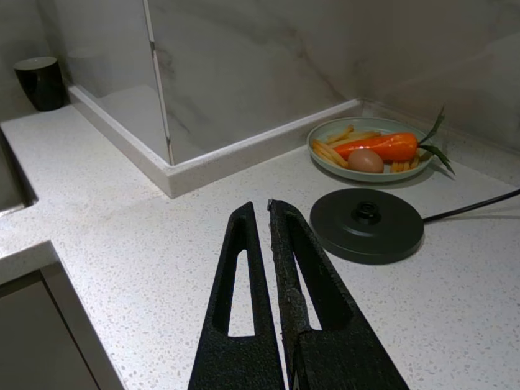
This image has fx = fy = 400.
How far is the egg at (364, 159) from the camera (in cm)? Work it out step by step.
Real size ≈ 4.9 cm
Endpoints: (348, 158), (383, 162)
Apparent size = √((383 − 348)² + (162 − 158)²) = 35 px
Depth = focal length × real size / apparent size = 400 × 4.9 / 35 = 56.0 cm
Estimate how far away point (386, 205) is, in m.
0.518
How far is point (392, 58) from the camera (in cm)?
66.7
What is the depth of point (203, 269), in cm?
47.0
